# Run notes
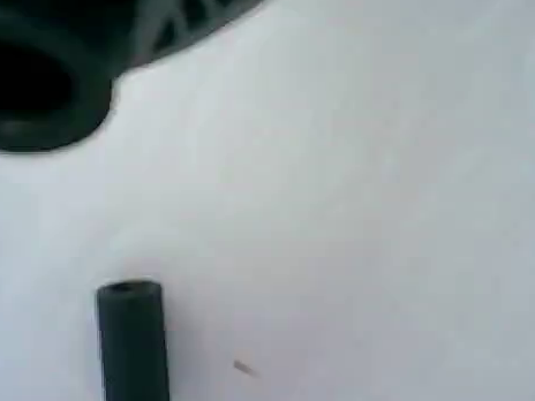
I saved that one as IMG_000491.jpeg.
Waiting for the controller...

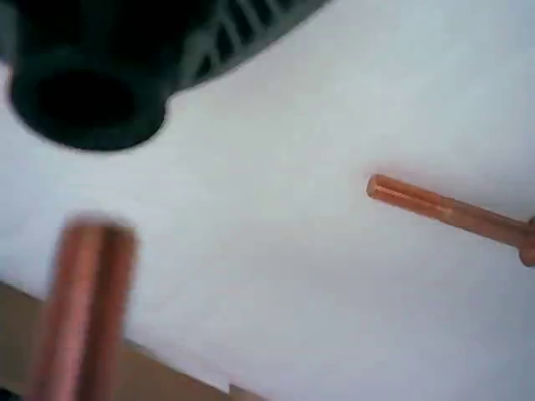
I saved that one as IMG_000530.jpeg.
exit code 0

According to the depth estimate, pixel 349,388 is 220 mm from the camera.
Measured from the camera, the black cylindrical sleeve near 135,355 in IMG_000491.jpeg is 282 mm away.
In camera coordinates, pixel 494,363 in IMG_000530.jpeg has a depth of 219 mm.
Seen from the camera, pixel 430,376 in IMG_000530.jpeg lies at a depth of 221 mm.
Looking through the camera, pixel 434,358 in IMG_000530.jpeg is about 222 mm away.
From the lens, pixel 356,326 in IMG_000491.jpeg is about 317 mm away.
